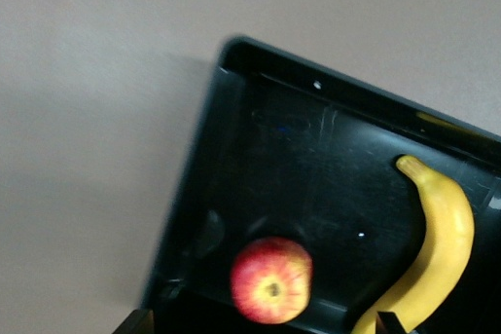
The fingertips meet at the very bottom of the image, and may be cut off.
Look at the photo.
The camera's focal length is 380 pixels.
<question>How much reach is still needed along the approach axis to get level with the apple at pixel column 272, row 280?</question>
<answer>14 centimeters.</answer>
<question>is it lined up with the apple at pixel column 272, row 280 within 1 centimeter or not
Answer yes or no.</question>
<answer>no</answer>
